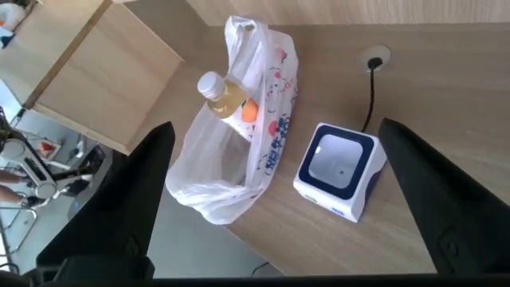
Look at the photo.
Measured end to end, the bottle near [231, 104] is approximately 0.11 metres.
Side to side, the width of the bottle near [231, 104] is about 0.06 metres.
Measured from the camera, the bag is 0.47 metres away.
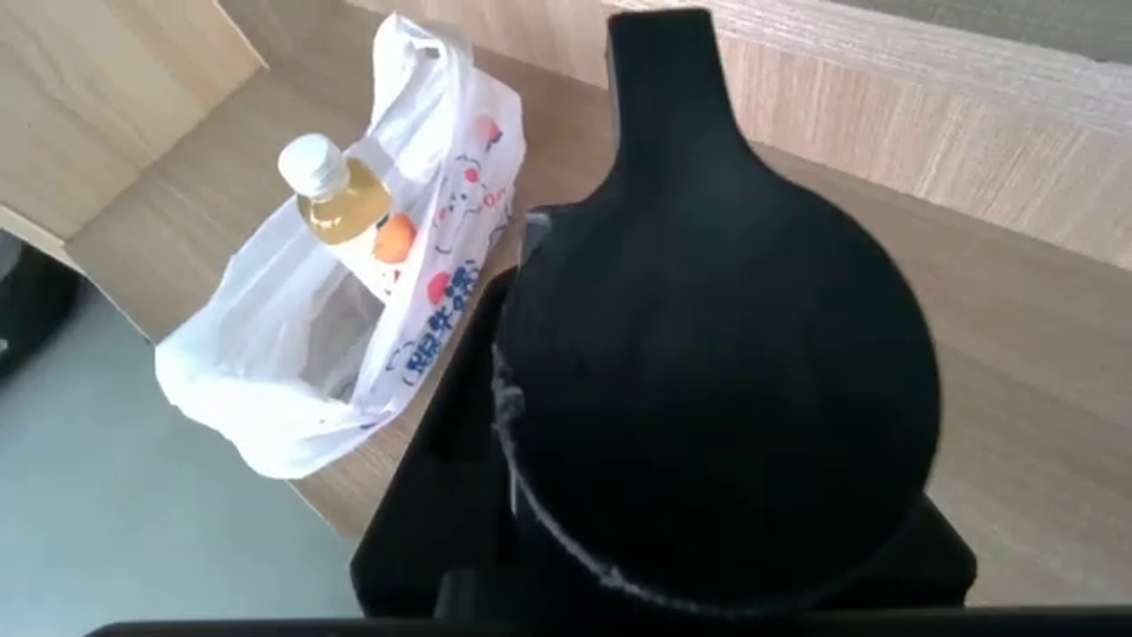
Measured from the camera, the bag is 0.47 metres away.
